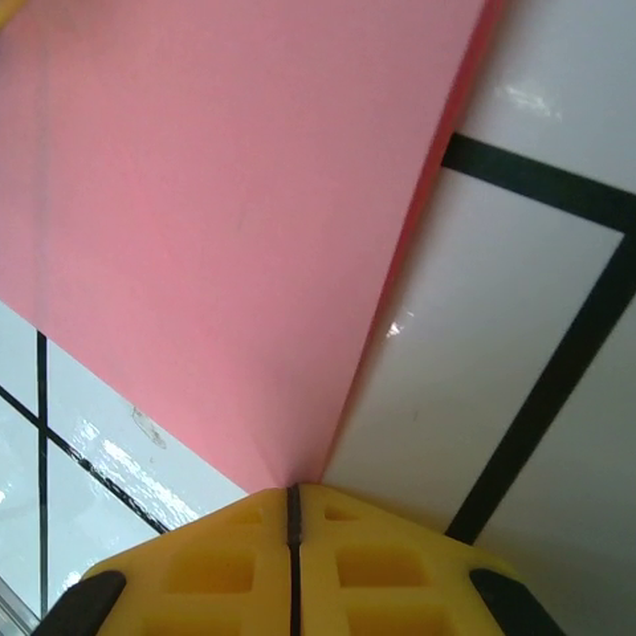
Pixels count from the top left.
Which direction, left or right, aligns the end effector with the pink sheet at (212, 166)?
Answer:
Left.
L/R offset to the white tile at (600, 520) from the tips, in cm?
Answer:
Right by 3.8 cm.
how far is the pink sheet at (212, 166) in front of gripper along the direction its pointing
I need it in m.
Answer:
0.015 m.
